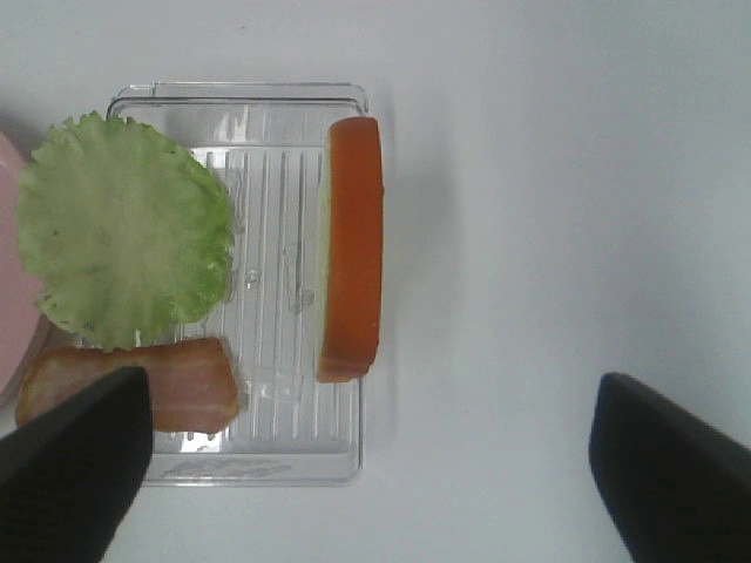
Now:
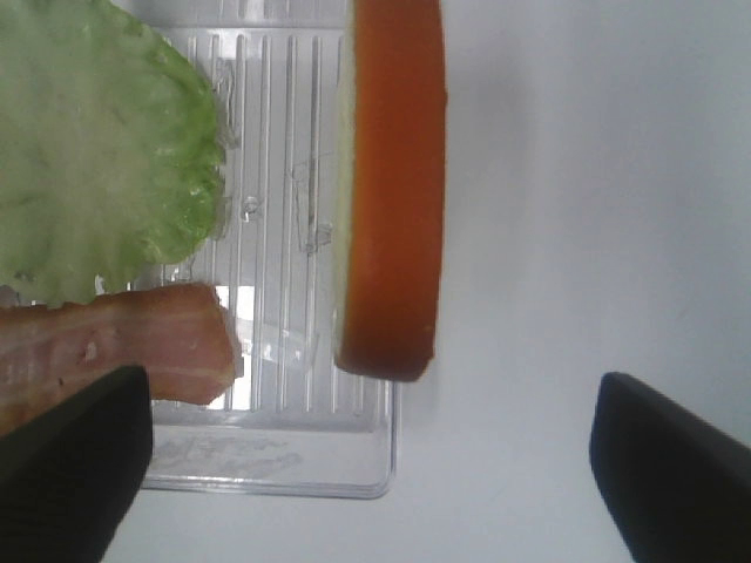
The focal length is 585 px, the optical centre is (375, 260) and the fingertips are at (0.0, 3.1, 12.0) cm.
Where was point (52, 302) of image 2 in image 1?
[106, 347]
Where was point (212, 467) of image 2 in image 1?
[221, 473]
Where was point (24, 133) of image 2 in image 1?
[94, 222]
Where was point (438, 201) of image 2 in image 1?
[379, 252]
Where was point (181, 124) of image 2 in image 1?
[201, 217]
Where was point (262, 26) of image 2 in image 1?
[263, 145]
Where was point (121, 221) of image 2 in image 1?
[155, 288]
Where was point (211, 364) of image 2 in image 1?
[220, 400]
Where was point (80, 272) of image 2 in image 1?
[126, 326]
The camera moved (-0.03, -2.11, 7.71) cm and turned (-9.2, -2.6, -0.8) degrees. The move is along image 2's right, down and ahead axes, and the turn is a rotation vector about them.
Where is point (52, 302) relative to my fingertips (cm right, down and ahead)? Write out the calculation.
Match in image 1: (106, 347)
Lens distortion: small
Without the rotation = (106, 347) rotated by (9.2, 2.6, 0.8) degrees = (140, 248)
Parallax in x = 140 - 52 = 88 px
Pixels from centre = 140 - 375 = -235 px
Depth = (focal length × move right - pixels from centre × move ahead) / parallax = (585 × (-0.03) - (-235) × 7.71) / 88 = (-17.55 - (-1811.85)) / 88 = 1794.3 / 88 = 20.4 cm
Right of the camera = (x - centre x) × depth / focal length = (52 - 375) × 20.4 / 585 = -11.3 cm
Down from the camera = (y - centre y) × depth / focal length = (302 - 260) × 20.4 / 585 = 1.5 cm
Offset = (right, down, depth) - fingertips = (-11.3, 1.5, 20.4) - (0.0, 3.1, 12.0) = (-11.3, -1.6, 8.4) cm
Would the fingertips close on that exact spot? no
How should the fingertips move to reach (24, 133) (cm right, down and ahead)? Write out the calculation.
Match in image 1: (94, 222)
Lens distortion: small
Without the rotation = (94, 222) rotated by (9.2, 2.6, 0.8) degrees = (121, 124)
Parallax in x = 121 - 24 = 97 px
Pixels from centre = 121 - 375 = -254 px
Depth = (focal length × move right - pixels from centre × move ahead) / parallax = (585 × (-0.03) - (-254) × 7.71) / 97 = (-17.55 - (-1958.34)) / 97 = 1940.79 / 97 = 20.0 cm
Right of the camera = (x - centre x) × depth / focal length = (24 - 375) × 20.0 / 585 = -12.0 cm
Down from the camera = (y - centre y) × depth / focal length = (133 - 260) × 20.0 / 585 = -4.3 cm
Offset = (right, down, depth) - fingertips = (-12.0, -4.3, 20.0) - (0.0, 3.1, 12.0) = (-12.0, -7.4, 8.0) cm
Would the fingertips close on that exact spot? no
